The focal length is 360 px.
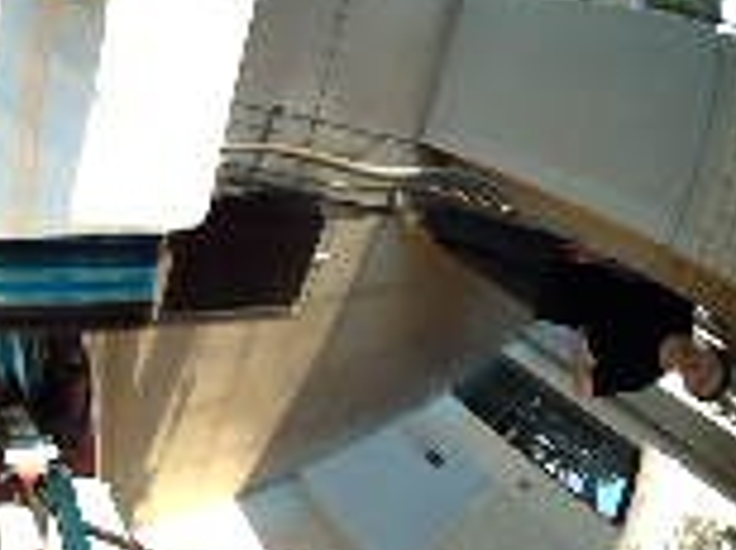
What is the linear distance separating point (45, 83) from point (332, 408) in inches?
105.76

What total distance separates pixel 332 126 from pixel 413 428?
352.5 cm

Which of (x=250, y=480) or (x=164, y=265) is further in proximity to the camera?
(x=250, y=480)

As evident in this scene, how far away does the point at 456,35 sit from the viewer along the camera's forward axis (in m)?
1.450

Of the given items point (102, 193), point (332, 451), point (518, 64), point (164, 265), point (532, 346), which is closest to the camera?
point (102, 193)

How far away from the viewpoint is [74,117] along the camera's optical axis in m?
0.171

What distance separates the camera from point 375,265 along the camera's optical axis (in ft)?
6.367

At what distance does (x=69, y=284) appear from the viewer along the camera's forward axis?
295 mm

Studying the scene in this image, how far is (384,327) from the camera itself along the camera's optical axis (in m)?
2.413

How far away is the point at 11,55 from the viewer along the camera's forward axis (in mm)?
118

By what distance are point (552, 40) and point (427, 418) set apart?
3.825 m

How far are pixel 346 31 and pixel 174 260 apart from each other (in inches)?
39.03

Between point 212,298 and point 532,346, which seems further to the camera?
point 532,346

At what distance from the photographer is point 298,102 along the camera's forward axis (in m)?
1.096

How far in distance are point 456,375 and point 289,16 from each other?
4217 mm

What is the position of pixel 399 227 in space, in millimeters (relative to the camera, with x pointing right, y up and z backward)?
(164, 240, -1908)

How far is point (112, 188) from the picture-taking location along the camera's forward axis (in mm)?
220

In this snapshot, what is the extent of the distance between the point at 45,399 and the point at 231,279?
0.431 metres

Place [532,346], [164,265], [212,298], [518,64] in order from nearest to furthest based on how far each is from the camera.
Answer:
[164,265] → [212,298] → [518,64] → [532,346]

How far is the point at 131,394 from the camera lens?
1.320 metres

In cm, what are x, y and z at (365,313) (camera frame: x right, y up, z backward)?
(-1.2, -21.9, -214.4)

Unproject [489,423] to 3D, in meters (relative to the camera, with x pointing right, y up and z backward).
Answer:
(1.625, -1.960, -4.738)

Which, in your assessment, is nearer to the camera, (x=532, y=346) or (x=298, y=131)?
(x=298, y=131)
